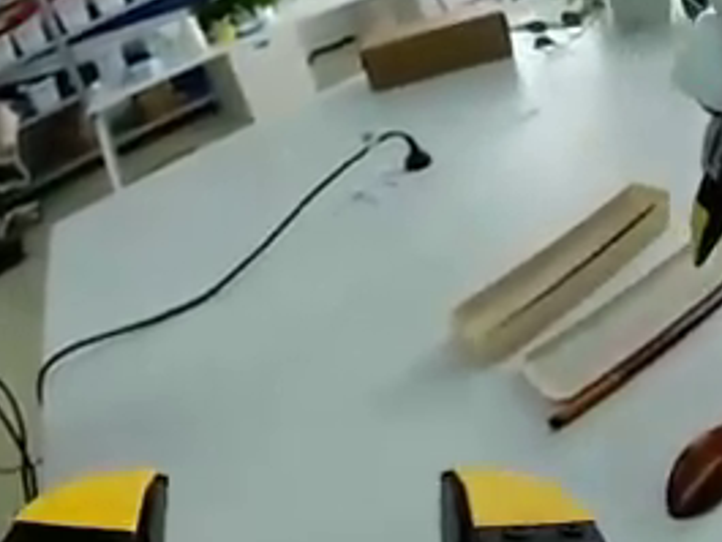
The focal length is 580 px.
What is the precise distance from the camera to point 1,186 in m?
3.94

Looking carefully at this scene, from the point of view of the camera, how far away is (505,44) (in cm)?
105.0

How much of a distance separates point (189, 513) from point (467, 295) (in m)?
0.29

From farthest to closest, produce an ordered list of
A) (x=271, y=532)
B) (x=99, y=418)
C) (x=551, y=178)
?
(x=551, y=178) → (x=99, y=418) → (x=271, y=532)

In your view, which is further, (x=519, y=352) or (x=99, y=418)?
(x=99, y=418)

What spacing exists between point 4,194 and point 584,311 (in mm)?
4674

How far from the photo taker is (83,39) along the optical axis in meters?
4.46

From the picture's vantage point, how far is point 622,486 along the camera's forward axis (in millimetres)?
297

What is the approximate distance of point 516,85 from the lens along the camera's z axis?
0.91m

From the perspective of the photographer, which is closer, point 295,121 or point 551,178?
point 551,178

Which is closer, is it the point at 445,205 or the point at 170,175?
the point at 445,205

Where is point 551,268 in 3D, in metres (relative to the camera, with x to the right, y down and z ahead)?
(0.162, 0.000, 0.471)

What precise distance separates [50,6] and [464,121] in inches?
197.17

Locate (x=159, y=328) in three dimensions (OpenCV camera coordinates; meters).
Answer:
(-0.225, 0.067, 0.618)

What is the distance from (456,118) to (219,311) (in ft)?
1.60

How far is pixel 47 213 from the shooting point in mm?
3986

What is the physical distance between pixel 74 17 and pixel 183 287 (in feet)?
16.26

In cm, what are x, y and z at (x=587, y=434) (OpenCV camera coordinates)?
(14.4, 10.6, 33.7)

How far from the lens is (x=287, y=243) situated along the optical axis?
0.70m

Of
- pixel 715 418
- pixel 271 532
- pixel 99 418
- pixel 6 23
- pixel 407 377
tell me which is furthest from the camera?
pixel 6 23

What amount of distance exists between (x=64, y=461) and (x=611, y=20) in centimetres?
121.1

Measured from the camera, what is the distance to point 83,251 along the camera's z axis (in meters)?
0.91

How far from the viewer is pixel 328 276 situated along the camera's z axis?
1.967ft
